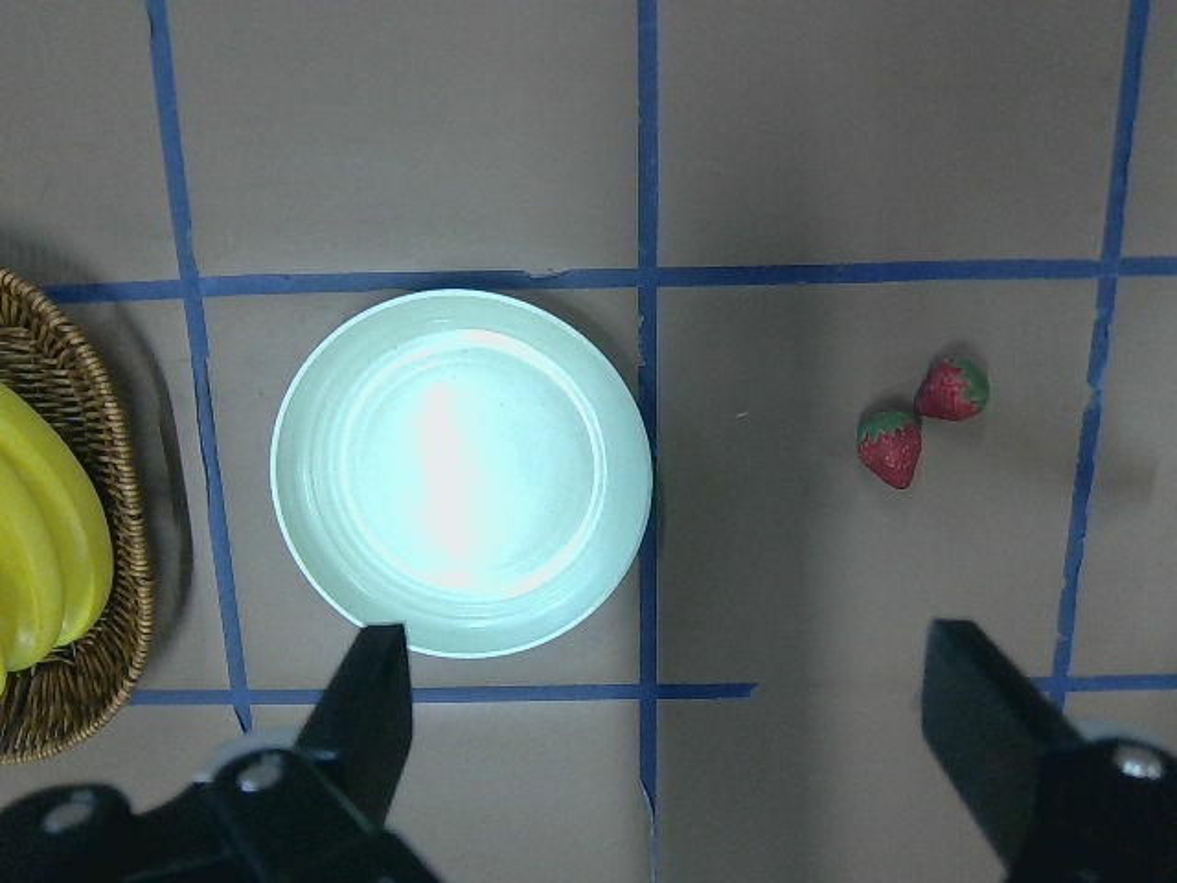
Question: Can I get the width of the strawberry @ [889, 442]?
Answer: 3.0 centimeters.

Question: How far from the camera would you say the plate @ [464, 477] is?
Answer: 46.6 centimeters.

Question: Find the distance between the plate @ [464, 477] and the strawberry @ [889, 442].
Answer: 22.3 centimeters.

